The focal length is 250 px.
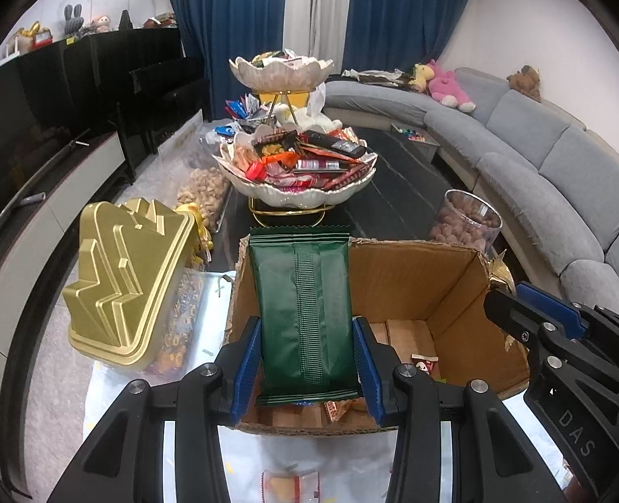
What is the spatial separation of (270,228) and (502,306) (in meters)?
0.132

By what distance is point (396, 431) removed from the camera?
217 mm

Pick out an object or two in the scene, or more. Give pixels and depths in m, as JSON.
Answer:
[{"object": "cardboard box", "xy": [452, 292], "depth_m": 0.257}]

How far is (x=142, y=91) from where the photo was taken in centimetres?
101.3

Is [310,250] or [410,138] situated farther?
[410,138]

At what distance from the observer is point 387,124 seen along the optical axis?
5.146ft

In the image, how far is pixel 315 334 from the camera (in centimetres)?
11.2

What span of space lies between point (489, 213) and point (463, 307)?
0.552ft

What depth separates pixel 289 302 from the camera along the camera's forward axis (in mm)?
117

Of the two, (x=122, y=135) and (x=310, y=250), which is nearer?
(x=310, y=250)

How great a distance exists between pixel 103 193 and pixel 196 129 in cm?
109.9

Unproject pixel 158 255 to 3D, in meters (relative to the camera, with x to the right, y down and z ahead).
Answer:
(-0.159, 0.003, 0.230)

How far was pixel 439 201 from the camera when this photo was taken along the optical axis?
54.6 cm

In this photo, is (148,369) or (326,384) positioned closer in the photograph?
(326,384)

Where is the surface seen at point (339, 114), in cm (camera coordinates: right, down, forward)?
(21.1, -96.4, 155.7)

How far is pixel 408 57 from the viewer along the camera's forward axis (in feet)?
5.823

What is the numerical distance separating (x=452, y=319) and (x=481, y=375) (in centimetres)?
8.2

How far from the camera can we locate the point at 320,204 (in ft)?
1.198
